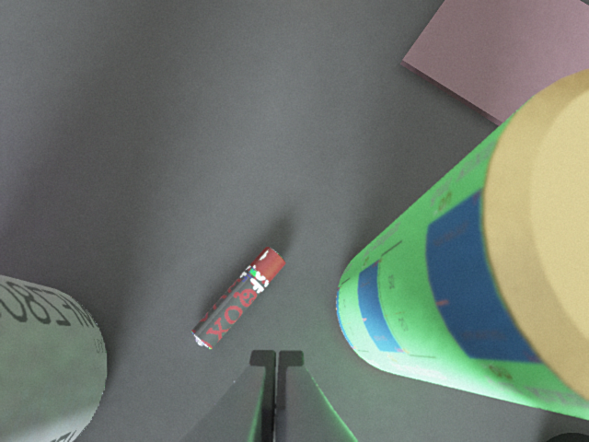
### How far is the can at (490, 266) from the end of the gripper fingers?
roughly 0.089 meters

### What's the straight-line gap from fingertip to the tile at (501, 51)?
roughly 0.186 meters

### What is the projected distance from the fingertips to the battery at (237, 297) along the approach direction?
roughly 0.042 meters

